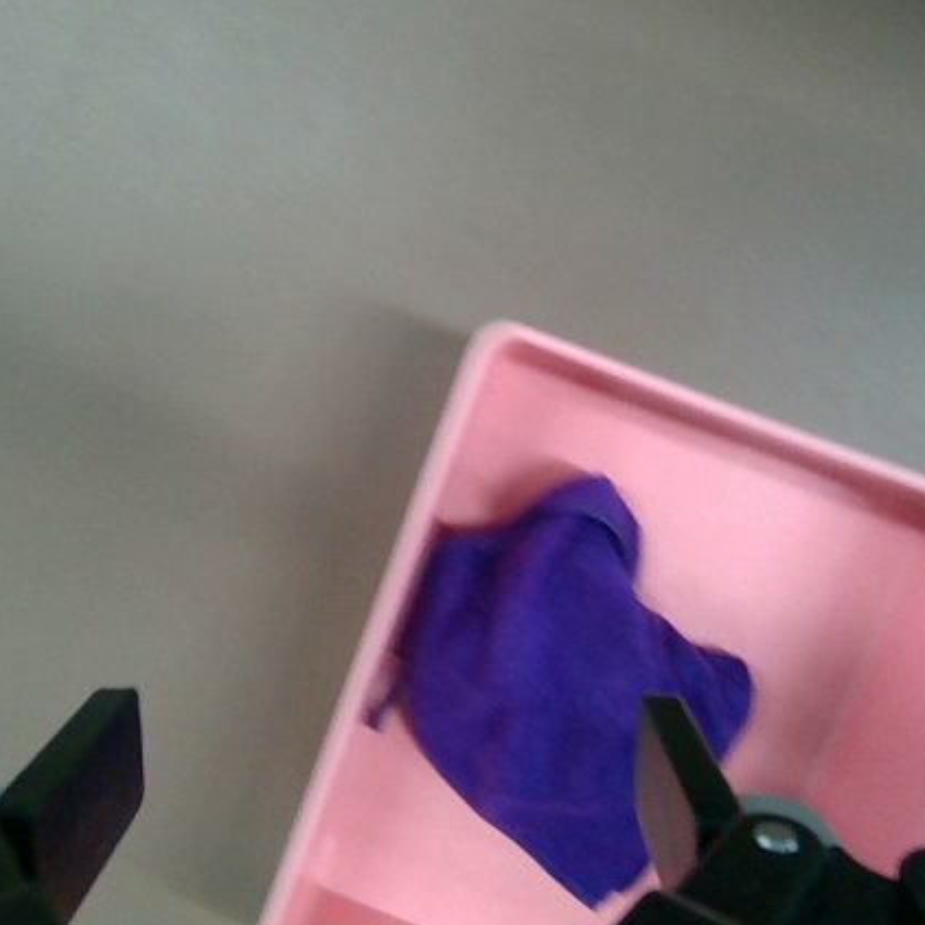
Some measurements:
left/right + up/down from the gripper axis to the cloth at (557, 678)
6.1 cm to the right and 9.4 cm down
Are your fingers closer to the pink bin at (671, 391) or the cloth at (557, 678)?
The pink bin
